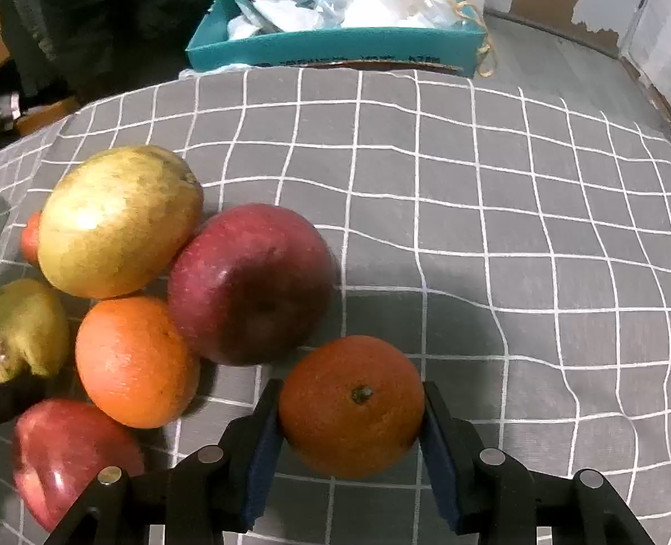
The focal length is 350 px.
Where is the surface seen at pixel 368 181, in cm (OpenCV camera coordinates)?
(2.0, -5.5, 20.2)

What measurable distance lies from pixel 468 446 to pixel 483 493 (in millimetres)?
16

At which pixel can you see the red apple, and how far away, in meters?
[253,284], 0.122 meters

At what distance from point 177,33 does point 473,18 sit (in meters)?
0.49

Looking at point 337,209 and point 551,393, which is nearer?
point 551,393

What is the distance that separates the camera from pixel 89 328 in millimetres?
120

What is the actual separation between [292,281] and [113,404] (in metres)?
0.09

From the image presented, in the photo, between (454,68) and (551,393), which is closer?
(551,393)

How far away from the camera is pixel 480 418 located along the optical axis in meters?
0.14

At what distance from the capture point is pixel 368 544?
0.390 ft

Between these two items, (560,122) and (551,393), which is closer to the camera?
(551,393)

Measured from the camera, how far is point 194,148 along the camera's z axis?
0.22 meters

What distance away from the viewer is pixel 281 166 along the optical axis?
0.21 metres

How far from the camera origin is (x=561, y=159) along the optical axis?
199 mm

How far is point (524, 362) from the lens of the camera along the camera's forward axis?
0.15 m

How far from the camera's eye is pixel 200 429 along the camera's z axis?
15.2cm

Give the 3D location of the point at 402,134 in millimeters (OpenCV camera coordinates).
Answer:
(41, -89, 207)

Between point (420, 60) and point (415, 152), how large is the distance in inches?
8.99

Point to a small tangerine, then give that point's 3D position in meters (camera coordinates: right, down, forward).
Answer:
[352, 407], at (0.004, 0.036, 0.087)
